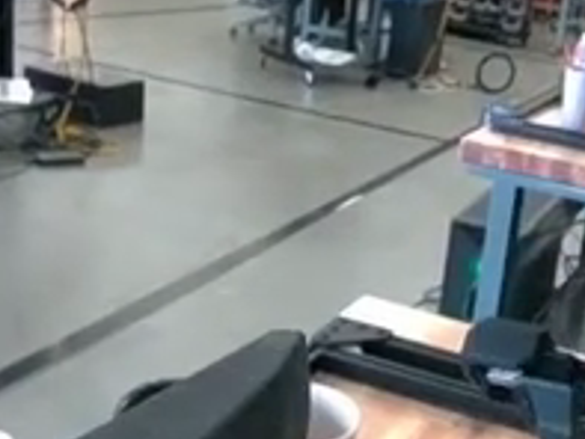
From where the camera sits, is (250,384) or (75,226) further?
(75,226)

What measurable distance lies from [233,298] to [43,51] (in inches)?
104.51

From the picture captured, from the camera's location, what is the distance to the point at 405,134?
17.283ft

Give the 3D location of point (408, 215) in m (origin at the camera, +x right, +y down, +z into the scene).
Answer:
(0.515, -0.019, 4.195)

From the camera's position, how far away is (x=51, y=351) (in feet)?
9.386

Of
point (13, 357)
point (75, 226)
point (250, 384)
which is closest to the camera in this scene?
point (250, 384)

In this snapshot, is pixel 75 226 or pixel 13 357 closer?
pixel 13 357

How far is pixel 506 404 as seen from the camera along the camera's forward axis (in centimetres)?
83.2

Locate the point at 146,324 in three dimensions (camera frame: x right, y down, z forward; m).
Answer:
(-0.419, 0.319, 3.041)

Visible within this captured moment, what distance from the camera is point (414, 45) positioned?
5.761 metres

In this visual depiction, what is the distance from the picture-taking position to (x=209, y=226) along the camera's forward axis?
3.905 m

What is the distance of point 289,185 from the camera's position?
4.429m

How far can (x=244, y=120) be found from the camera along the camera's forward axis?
545.6 centimetres

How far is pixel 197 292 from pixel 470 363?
9.466 feet

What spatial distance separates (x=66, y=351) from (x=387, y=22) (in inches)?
137.86

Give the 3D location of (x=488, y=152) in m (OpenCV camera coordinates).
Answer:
(0.396, -0.135, 1.905)

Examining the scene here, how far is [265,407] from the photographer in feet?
0.299

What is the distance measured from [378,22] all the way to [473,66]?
67.6cm

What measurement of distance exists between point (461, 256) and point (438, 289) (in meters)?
1.002

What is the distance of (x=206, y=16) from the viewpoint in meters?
6.291

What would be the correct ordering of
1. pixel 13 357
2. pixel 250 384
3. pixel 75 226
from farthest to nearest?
pixel 75 226
pixel 13 357
pixel 250 384

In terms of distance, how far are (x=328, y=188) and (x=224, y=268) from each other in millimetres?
1053

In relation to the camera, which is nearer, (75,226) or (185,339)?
(185,339)
